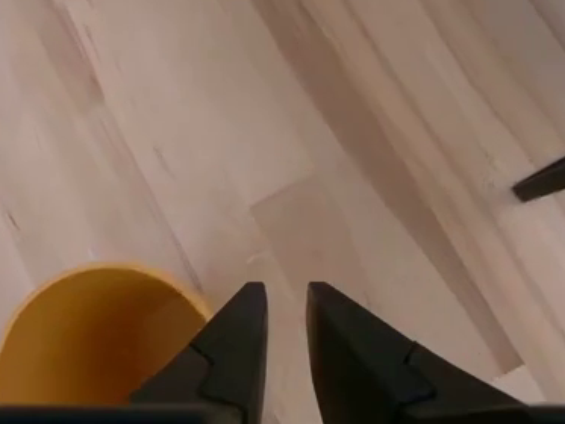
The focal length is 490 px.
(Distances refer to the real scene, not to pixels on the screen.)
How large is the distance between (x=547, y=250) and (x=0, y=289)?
333 millimetres

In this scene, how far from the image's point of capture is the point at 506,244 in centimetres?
29.8

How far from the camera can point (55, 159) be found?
305 millimetres

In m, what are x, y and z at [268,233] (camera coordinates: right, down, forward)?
(-0.009, 0.013, 0.301)

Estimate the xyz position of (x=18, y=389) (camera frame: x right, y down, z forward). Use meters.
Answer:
(-0.097, 0.066, 0.174)

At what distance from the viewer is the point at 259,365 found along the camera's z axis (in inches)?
2.73

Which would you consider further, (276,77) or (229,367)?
(276,77)

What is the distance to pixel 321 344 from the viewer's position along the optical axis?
0.095 meters

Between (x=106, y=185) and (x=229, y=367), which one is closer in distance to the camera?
(x=229, y=367)

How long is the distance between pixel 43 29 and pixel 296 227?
0.696 feet

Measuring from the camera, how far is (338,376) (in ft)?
0.283

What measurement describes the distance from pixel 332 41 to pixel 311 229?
0.119 m

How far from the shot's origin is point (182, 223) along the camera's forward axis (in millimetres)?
301

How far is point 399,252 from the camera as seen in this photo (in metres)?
0.299

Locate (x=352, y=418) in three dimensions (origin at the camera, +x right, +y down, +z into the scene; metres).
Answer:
(0.011, 0.034, 0.080)

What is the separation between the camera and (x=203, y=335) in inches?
3.07

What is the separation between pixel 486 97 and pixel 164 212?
208 mm

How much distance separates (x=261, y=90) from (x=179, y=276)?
126 millimetres

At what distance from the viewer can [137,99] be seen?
1.015ft

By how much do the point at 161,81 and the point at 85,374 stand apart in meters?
0.183
